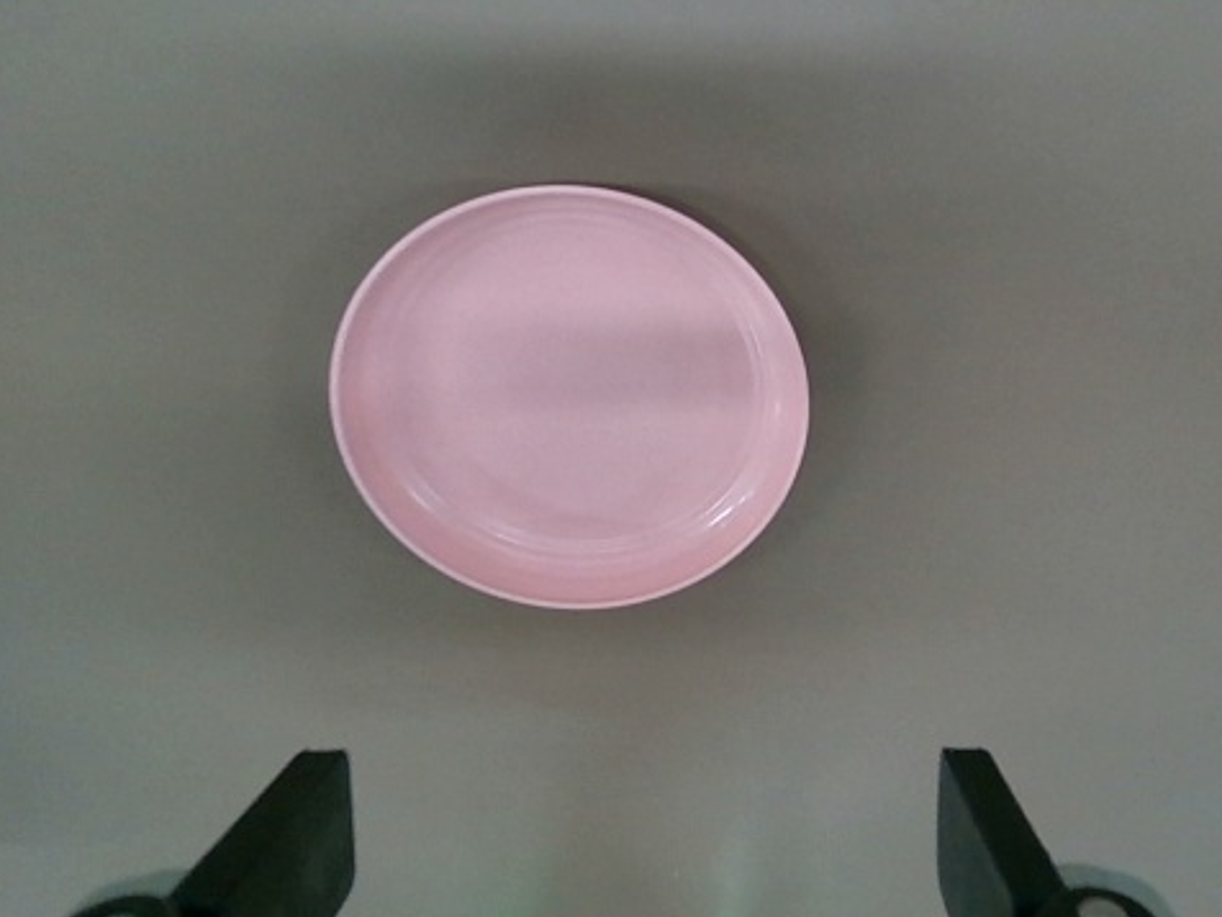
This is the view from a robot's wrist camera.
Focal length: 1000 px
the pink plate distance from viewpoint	0.438 m.
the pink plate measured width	0.200 m.
